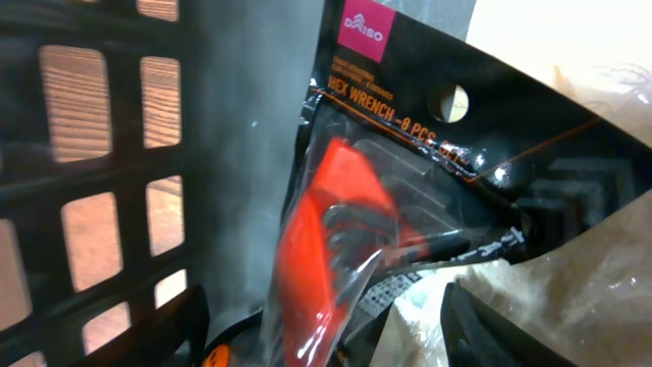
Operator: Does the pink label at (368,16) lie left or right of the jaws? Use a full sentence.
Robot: To bring the tool in line with the pink label at (368,16), nudge it right.
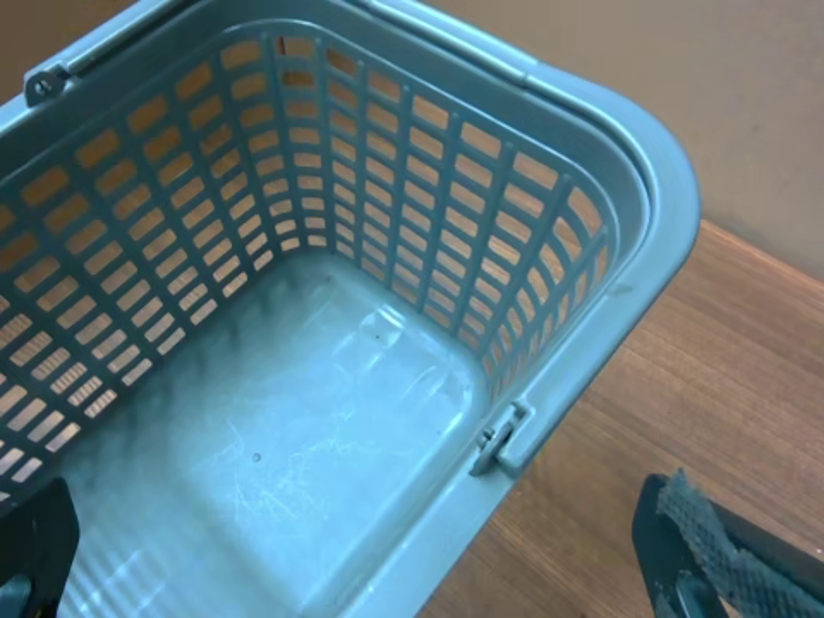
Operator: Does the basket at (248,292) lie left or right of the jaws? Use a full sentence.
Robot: To bring the tool in line with the basket at (248,292), nudge it left.
